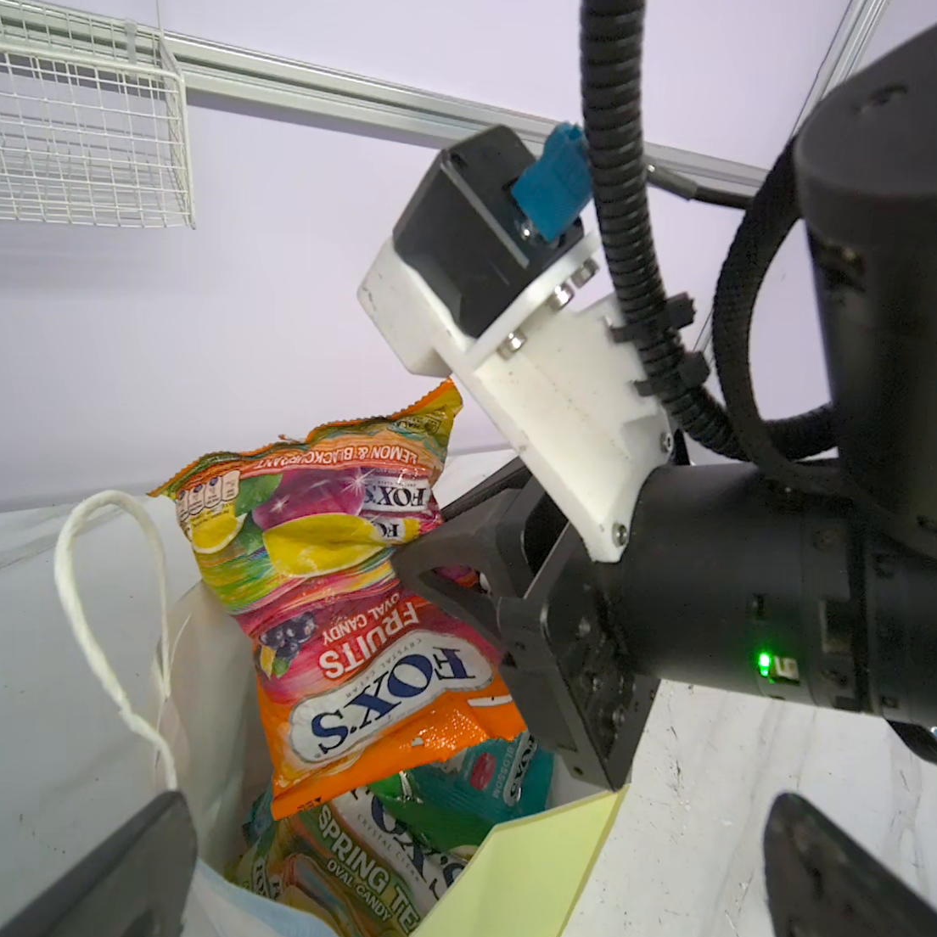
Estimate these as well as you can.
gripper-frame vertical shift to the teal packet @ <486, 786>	18 cm down
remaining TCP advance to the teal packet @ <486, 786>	14 cm
